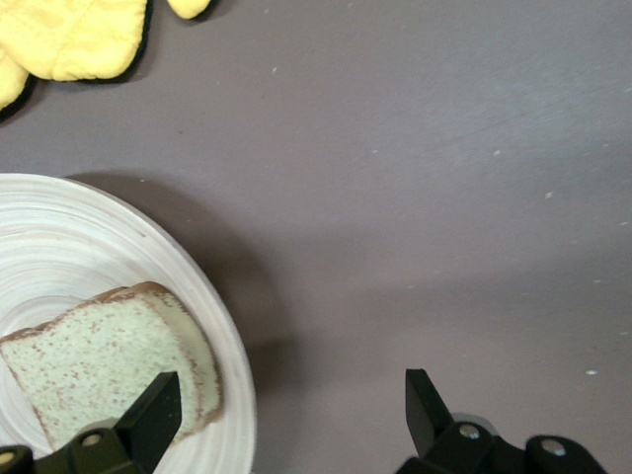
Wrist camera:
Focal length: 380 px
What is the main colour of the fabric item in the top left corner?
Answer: Yellow
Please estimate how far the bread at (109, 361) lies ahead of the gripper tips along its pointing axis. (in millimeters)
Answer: 75 mm.
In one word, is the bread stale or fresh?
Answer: Can't tell from the photo.
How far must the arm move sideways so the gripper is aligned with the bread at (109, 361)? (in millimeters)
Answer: 121 mm to the left.
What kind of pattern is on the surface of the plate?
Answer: Circular streaks or rings
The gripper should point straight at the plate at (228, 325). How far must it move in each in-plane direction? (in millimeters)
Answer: 42 mm to the left and 1 mm up.
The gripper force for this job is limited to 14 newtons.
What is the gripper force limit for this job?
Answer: 14 newtons
